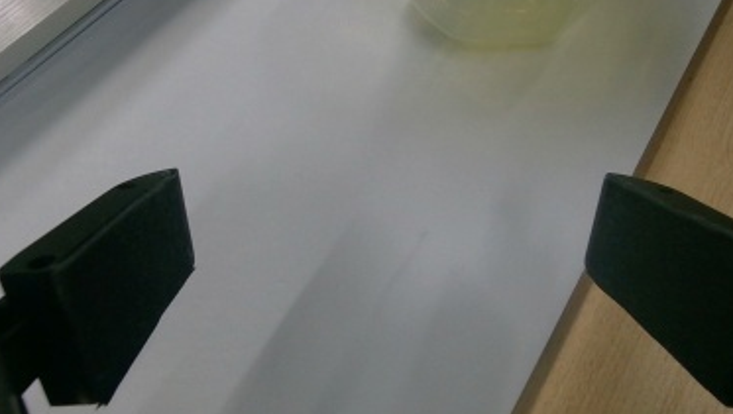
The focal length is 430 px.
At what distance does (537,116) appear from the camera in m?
0.15

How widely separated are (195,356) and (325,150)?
81 mm

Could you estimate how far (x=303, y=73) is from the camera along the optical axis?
7.01 inches

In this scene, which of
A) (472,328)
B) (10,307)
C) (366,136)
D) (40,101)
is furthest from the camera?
(40,101)

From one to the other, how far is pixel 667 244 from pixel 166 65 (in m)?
0.20

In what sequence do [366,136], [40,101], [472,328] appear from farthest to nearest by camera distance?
[40,101], [366,136], [472,328]

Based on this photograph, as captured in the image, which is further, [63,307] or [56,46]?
[56,46]

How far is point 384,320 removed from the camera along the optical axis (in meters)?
0.13

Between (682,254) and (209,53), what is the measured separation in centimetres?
19.1

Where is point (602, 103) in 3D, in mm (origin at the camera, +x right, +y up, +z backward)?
(84, 37, -153)

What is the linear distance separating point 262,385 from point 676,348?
0.10 metres

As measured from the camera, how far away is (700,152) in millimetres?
154

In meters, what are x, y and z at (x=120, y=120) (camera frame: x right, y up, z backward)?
(-0.105, 0.037, -0.179)

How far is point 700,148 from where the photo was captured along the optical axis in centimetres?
15.5

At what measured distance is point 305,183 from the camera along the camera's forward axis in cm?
15.2

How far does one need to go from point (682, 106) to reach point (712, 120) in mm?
11

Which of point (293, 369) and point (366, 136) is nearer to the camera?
point (293, 369)

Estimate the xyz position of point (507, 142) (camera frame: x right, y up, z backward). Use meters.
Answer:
(0.049, 0.023, -0.149)

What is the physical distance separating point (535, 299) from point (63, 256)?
11.3 centimetres

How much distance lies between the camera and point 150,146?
17.0 centimetres

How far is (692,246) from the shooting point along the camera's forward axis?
0.205 ft

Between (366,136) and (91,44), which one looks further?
(91,44)

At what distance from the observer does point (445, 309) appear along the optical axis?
12.5cm
